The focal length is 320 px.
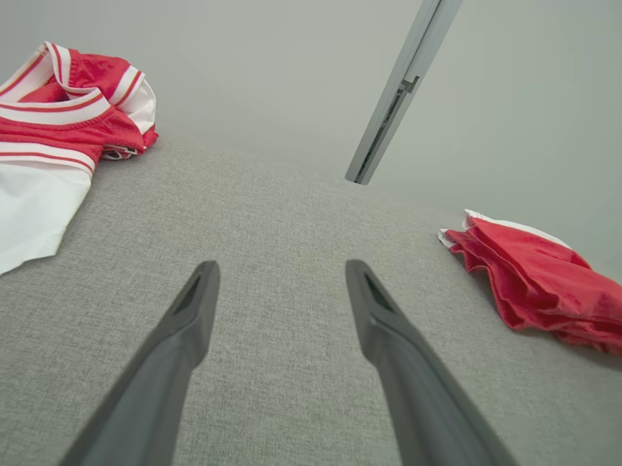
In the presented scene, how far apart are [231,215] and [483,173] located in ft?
2.53

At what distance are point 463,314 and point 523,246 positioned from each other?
0.11 m

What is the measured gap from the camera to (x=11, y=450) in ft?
0.37

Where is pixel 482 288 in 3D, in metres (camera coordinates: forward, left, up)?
(0.322, -0.170, -0.055)

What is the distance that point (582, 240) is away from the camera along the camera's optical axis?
0.97m

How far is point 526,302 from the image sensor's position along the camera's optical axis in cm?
28.3

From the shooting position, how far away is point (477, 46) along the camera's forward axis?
67.9 centimetres

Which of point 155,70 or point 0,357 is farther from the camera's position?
point 155,70

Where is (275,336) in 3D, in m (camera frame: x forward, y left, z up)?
(0.195, 0.023, -0.065)

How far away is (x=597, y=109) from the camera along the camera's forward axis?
75.6cm

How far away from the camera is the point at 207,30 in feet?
2.10

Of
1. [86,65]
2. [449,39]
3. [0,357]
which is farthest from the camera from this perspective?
[449,39]

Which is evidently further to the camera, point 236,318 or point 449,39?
point 449,39

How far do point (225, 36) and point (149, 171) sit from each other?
49.1 centimetres

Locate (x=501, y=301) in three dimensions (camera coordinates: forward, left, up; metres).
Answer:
(0.292, -0.171, -0.063)

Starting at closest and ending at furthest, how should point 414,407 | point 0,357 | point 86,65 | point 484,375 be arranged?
point 414,407 → point 0,357 → point 484,375 → point 86,65

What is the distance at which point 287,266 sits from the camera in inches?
9.79

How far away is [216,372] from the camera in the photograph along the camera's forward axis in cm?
16.6

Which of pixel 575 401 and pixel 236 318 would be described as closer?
pixel 236 318

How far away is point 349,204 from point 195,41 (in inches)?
20.95

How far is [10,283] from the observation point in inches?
6.43

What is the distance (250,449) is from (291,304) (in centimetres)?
9.3

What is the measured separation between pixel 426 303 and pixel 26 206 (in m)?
0.30
